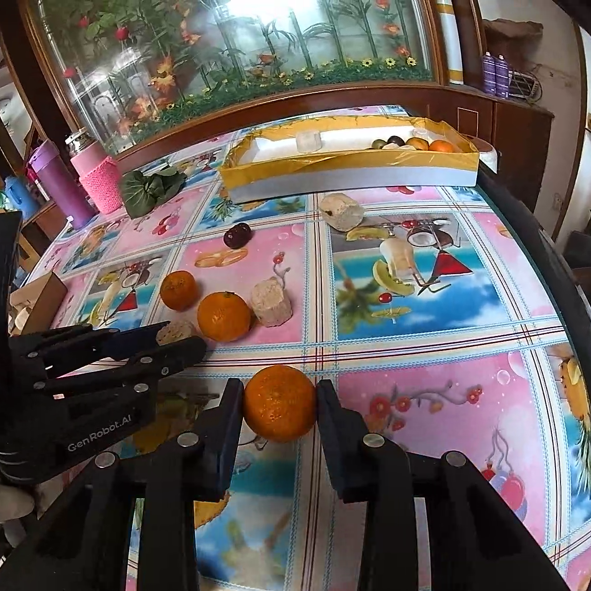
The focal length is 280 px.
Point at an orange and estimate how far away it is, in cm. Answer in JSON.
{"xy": [279, 397], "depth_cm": 10.6}
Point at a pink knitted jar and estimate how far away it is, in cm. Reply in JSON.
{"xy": [100, 181], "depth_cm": 40.4}
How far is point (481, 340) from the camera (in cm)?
14.1
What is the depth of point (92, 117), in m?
0.987
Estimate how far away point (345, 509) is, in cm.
11.0
